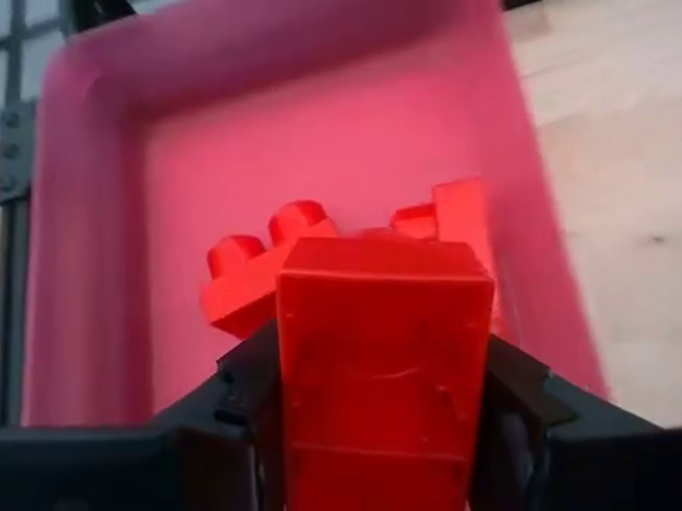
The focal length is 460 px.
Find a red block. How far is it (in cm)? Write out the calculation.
Position in the image: (382, 297)
Edges: (282, 374), (482, 374)
Size in the image = 482 - 282 = 200 px
Real size ≈ 3.1 cm
Distance from the camera = focal length * real size / size in the image = 460 * 3.1 / 200 = 7.1 cm
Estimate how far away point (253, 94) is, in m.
0.239
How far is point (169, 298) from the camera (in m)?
0.234
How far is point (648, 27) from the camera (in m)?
0.207
